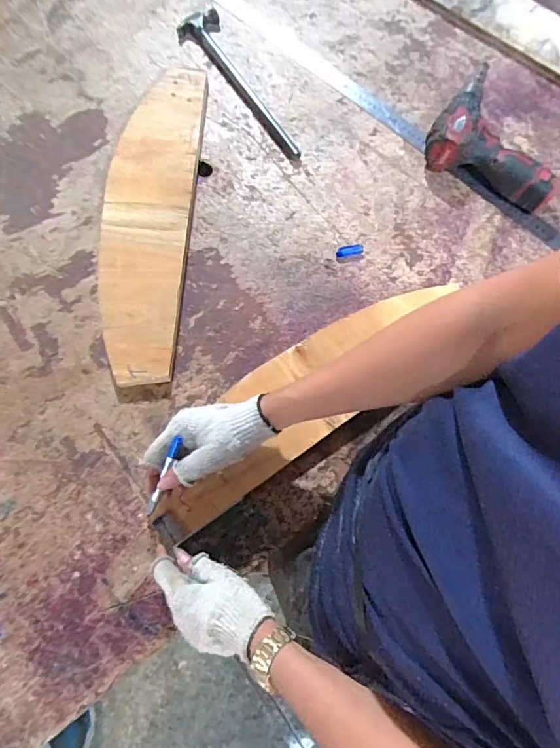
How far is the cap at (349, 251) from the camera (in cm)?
66.1
